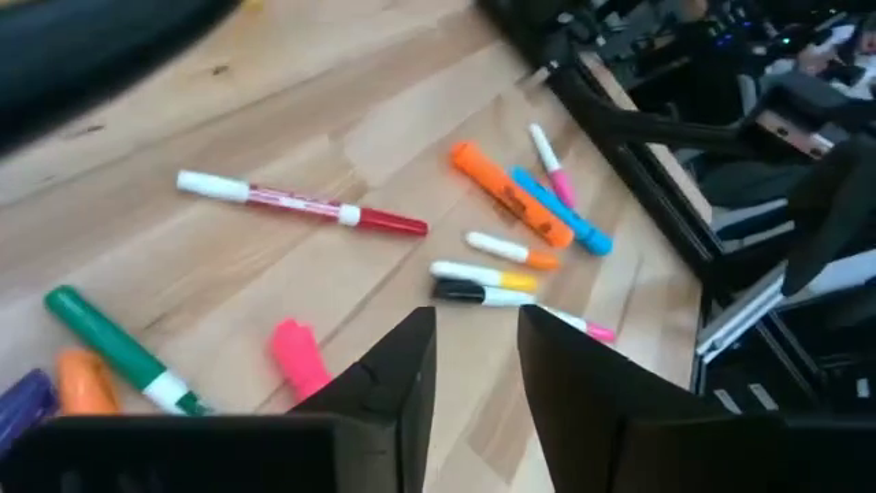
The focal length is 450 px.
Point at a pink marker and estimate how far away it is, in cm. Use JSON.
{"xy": [293, 341], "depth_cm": 19.4}
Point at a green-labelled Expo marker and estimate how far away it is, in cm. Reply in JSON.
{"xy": [126, 355], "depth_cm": 16.0}
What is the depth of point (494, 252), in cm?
31.3
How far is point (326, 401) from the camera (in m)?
0.06
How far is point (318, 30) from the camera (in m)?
0.30
